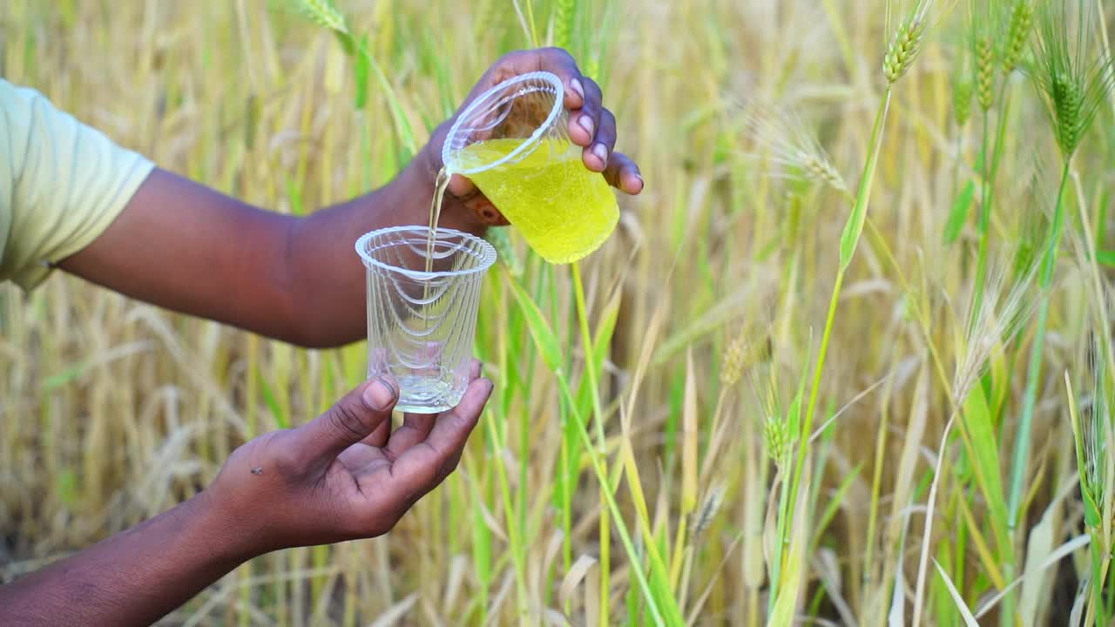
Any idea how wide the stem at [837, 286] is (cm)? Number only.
0.3
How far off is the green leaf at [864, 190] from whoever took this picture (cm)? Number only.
81.4
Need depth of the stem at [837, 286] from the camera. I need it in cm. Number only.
79.2
